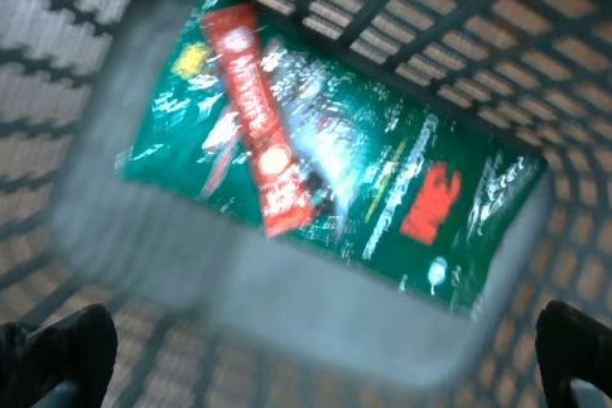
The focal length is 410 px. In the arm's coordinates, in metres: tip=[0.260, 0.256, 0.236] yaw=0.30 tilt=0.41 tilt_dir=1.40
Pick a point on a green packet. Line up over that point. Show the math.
Green packet: at (418, 186)
Going straight down, the gripper lands at: (272, 199)
Offset right in the image ≈ 0.112 m
Offset up in the image ≈ 0.008 m
Image right, in the arm's axes = (cos(yaw), sin(yaw)) = (cos(0.30), sin(0.30)) = (0.955, 0.296)
Image up, in the arm's axes = (-sin(yaw), cos(yaw)) = (-0.296, 0.955)
Move = offset right · image right + offset up · image up = 0.112 · (0.955, 0.296) + 0.008 · (-0.296, 0.955) = (0.105, 0.041) m
Goal = tip + move = (0.260, 0.256) + (0.105, 0.041) = (0.365, 0.297) m
Distance to move = √(0.105² + 0.041²) = 0.113 m
Lined up before moving (within 0.02 m)? 0.113 ≥ 0.02, so no
